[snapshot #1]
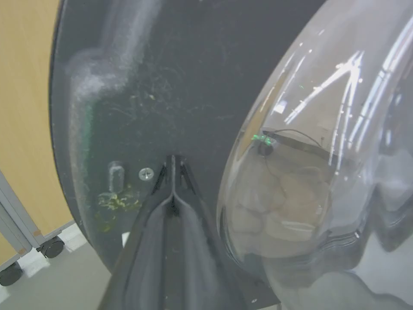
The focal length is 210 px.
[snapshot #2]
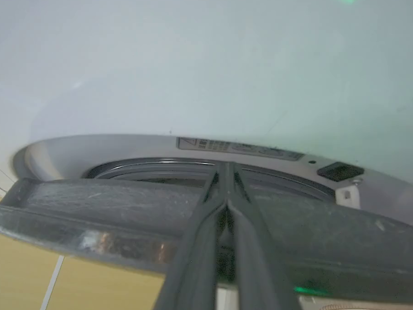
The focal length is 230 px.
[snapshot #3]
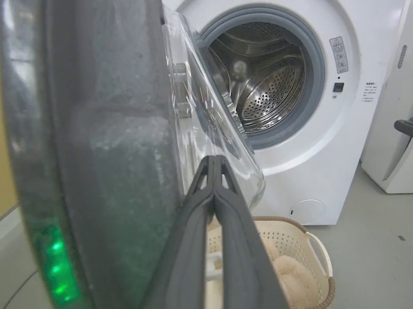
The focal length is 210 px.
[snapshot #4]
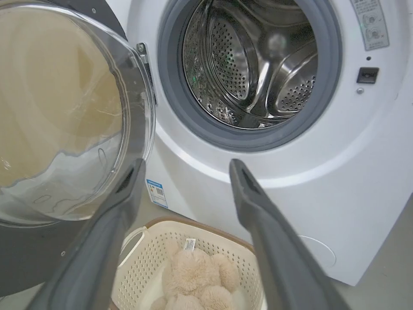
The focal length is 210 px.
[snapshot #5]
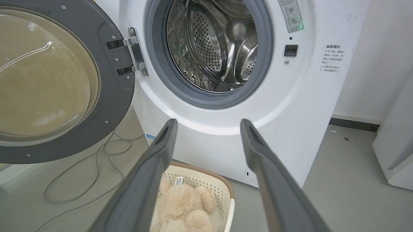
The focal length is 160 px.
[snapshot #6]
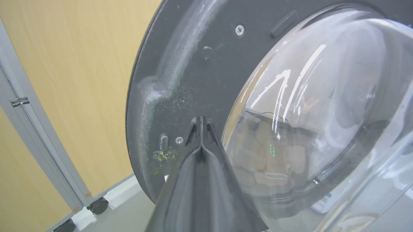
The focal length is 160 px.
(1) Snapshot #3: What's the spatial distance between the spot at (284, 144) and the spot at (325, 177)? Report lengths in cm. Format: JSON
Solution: {"estimate_cm": 15.9}
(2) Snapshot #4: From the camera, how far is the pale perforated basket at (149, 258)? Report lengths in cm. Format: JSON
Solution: {"estimate_cm": 52.8}
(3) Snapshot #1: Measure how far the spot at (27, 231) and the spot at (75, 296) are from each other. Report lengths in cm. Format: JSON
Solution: {"estimate_cm": 23.1}
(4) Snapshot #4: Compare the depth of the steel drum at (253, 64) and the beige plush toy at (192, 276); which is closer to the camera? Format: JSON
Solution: {"estimate": "beige plush toy"}
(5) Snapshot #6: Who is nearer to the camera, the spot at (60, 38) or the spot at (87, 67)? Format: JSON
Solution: {"estimate": "spot at (60, 38)"}
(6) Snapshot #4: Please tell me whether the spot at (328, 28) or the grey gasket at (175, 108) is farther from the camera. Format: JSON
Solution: {"estimate": "grey gasket at (175, 108)"}
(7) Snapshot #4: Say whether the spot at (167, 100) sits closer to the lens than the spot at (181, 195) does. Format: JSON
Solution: {"estimate": true}
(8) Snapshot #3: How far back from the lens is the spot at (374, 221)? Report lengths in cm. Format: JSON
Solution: {"estimate_cm": 71.4}
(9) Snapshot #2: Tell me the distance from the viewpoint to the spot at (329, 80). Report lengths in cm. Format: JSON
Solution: {"estimate_cm": 7.1}
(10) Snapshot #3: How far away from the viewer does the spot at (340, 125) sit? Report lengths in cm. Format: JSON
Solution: {"estimate_cm": 51.1}
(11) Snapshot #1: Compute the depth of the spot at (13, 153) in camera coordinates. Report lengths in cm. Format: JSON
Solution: {"estimate_cm": 44.4}
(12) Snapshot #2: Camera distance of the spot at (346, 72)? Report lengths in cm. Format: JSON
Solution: {"estimate_cm": 6.8}
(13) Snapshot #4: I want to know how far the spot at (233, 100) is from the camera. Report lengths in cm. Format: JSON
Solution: {"estimate_cm": 82.0}
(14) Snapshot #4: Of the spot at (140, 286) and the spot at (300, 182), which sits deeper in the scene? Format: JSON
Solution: {"estimate": "spot at (140, 286)"}
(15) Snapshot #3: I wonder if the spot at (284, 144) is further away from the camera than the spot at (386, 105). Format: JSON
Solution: {"estimate": false}
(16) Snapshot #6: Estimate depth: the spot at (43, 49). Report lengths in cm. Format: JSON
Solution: {"estimate_cm": 40.7}
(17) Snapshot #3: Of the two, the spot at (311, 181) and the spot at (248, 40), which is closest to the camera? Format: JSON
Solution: {"estimate": "spot at (311, 181)"}
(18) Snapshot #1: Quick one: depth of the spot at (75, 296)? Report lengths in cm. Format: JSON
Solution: {"estimate_cm": 52.1}
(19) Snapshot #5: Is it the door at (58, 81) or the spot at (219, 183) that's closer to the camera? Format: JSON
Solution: {"estimate": "door at (58, 81)"}
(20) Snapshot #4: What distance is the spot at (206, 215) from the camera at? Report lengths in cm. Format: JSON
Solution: {"estimate_cm": 62.7}
